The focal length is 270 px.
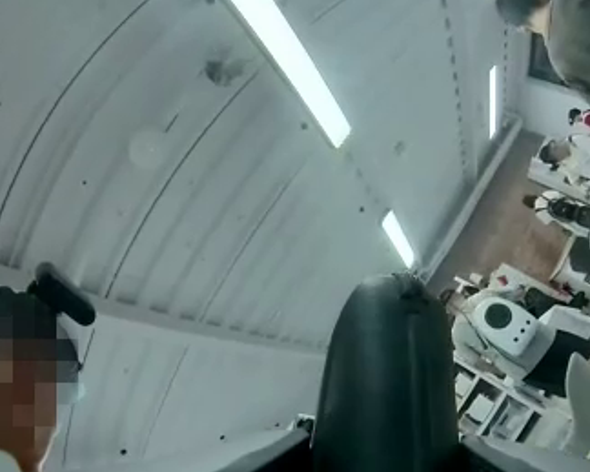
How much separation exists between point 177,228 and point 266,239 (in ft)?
2.341

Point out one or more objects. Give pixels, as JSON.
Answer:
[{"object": "case", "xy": [386, 465]}]

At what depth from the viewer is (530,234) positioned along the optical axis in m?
3.486

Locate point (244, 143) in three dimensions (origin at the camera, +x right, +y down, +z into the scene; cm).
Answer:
(-33.6, -60.2, 188.8)

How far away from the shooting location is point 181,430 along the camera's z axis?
7.529ft

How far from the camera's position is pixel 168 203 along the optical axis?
1732mm

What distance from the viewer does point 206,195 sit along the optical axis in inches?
73.67

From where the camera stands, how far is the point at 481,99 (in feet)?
10.578

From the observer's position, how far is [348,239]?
2995 mm

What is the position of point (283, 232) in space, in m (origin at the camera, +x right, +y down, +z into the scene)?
(-0.099, -0.031, 2.386)

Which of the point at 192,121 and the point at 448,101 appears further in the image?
the point at 448,101

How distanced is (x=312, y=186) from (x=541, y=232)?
393.6 centimetres

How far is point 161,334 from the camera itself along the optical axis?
5.608 ft

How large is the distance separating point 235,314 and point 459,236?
152.91 inches

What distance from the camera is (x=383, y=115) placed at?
255.1cm

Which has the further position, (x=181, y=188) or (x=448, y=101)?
(x=448, y=101)

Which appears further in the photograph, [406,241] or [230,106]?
[406,241]

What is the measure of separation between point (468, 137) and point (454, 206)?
4.183 feet
